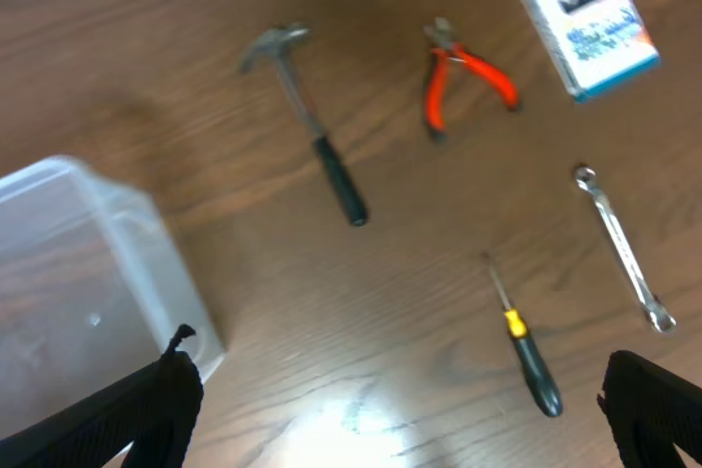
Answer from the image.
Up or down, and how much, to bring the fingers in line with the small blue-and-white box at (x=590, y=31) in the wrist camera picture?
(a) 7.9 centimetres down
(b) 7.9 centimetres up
b
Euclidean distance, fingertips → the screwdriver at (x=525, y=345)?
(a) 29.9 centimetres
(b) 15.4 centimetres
a
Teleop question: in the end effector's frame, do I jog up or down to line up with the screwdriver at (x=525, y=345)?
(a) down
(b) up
a
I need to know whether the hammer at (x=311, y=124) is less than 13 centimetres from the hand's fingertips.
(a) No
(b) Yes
a
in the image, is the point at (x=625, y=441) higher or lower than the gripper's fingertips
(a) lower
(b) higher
a
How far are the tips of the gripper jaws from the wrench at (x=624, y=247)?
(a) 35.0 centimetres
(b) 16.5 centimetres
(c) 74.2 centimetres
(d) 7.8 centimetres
a
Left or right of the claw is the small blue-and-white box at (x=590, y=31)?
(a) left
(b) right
b
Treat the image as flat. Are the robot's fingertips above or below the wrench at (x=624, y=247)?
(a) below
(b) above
a
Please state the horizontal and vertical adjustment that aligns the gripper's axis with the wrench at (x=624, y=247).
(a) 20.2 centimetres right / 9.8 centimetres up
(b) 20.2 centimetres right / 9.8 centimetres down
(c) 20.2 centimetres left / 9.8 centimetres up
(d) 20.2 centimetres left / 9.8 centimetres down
b
